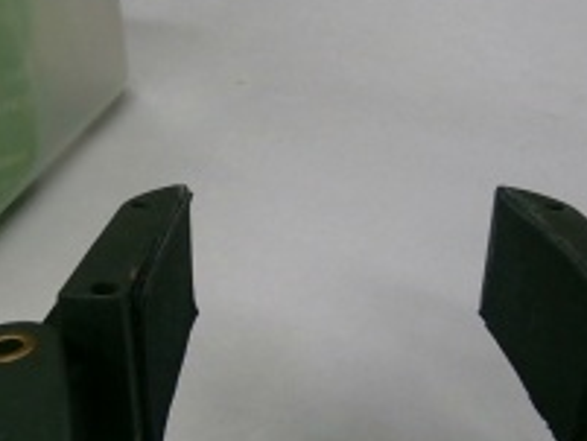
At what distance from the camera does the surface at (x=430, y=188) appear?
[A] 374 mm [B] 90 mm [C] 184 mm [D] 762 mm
[C]
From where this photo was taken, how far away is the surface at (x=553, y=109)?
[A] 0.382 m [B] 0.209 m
[B]
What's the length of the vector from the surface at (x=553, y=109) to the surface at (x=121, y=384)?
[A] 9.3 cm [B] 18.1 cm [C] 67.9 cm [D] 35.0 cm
[B]
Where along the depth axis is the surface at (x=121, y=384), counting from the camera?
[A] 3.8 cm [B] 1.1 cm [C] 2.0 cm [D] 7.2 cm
[D]
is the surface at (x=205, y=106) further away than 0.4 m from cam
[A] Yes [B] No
[B]
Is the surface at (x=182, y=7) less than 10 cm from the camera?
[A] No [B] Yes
[A]
